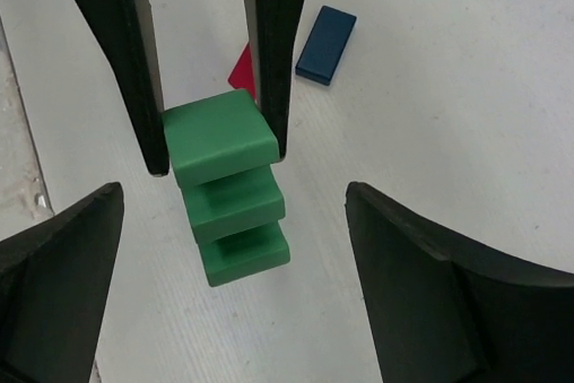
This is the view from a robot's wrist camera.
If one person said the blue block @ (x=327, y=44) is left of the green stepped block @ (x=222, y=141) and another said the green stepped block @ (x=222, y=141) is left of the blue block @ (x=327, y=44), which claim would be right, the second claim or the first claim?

The second claim

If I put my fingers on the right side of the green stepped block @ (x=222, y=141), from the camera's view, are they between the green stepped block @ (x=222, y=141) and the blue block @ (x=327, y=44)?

Yes

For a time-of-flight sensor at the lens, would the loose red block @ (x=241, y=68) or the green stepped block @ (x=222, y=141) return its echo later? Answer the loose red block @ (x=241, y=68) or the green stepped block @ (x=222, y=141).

The loose red block

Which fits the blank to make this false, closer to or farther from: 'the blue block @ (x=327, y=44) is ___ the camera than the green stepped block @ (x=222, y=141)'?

Closer to

